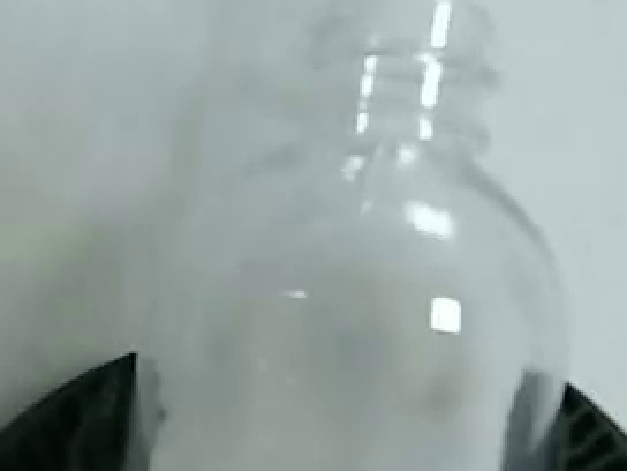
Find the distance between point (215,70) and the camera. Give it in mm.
148 millimetres.
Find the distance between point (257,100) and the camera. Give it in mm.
149 millimetres.
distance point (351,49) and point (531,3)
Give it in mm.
30 millimetres.
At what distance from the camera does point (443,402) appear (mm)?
157 millimetres.
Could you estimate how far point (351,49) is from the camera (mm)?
153 millimetres.
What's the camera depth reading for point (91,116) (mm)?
142 millimetres.
